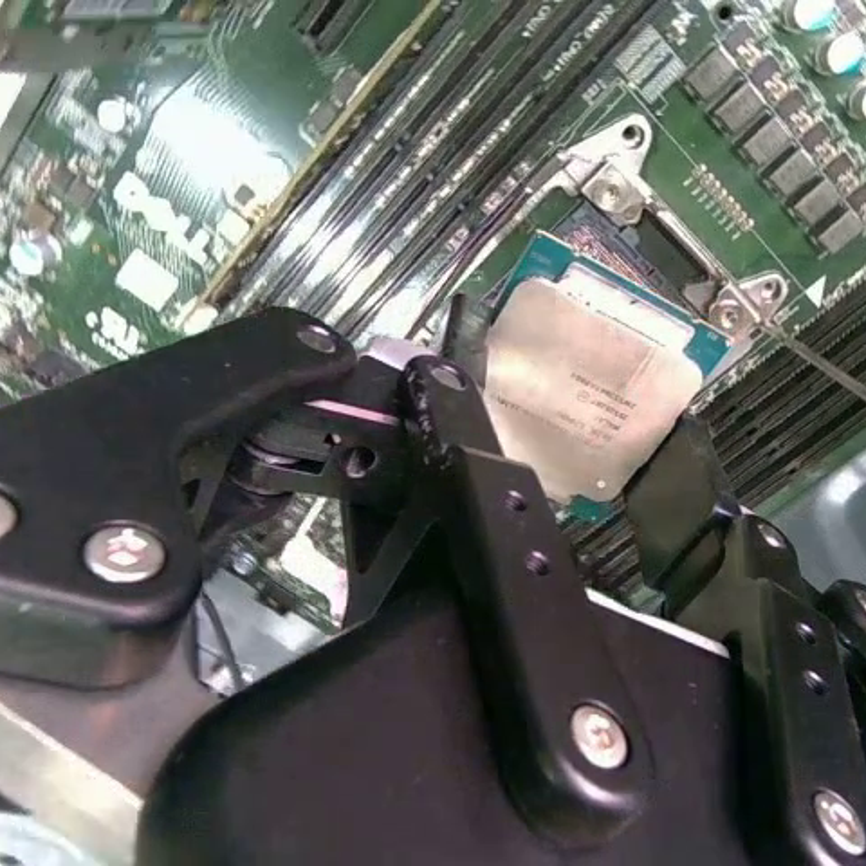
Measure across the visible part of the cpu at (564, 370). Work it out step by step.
Physical span ≈ 4.3 cm
Endpoints: (490, 326), (668, 432)
Span in pixels = √((668 - 490)² + (432 - 326)²) = 207 px
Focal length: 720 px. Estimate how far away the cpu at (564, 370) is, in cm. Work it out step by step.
Depth = focal length × physical span / span in pixels = 720 × 4.3 / 207 = 15.0 cm
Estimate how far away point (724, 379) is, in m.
0.21
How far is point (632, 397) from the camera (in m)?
0.14
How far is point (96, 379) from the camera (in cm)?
7.7
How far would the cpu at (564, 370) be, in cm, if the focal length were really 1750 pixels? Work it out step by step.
Depth = focal length × physical span / span in pixels = 1750 × 4.3 / 207 = 36.4 cm
